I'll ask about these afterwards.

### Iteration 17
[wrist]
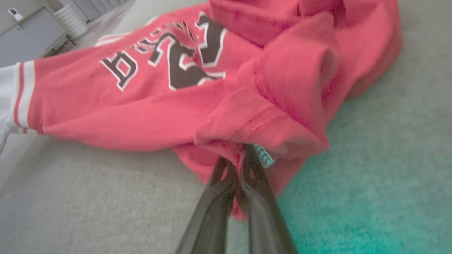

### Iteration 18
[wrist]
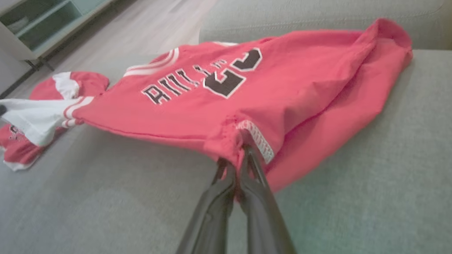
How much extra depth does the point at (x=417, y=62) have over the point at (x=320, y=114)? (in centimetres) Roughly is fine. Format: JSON {"answer_cm": 4}
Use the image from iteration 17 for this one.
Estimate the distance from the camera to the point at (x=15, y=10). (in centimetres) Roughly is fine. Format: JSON {"answer_cm": 242}
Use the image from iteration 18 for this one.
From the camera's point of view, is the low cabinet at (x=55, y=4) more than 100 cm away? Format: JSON {"answer": true}
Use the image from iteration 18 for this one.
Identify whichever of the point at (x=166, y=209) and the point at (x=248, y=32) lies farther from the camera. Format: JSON {"answer": "point at (x=248, y=32)"}
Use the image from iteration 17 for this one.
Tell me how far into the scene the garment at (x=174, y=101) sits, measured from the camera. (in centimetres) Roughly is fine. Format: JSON {"answer_cm": 14}
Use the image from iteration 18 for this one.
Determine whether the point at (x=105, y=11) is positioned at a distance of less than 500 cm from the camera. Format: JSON {"answer": true}
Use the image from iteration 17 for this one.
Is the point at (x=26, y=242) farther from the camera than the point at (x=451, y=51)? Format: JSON {"answer": true}
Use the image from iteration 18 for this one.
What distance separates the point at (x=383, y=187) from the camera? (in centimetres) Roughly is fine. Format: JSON {"answer_cm": 16}
